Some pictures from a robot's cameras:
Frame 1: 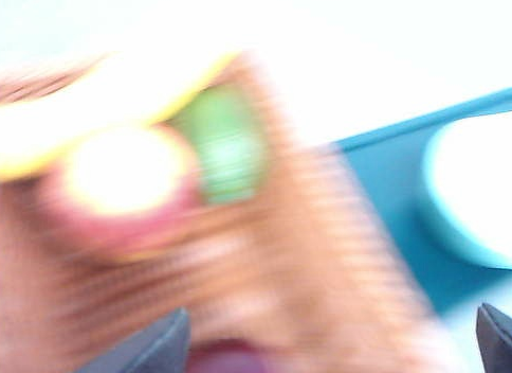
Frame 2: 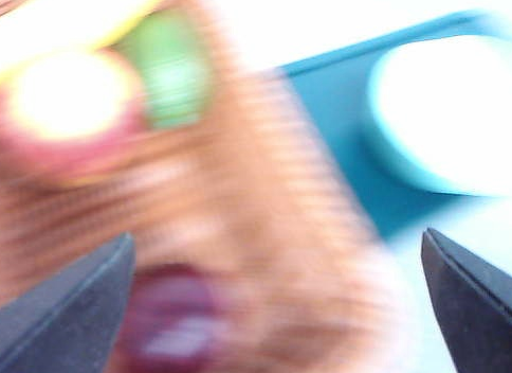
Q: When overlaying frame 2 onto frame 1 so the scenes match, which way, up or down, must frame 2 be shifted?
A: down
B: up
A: A
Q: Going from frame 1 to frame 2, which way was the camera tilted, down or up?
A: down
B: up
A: A
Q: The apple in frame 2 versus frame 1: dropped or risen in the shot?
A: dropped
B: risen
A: B
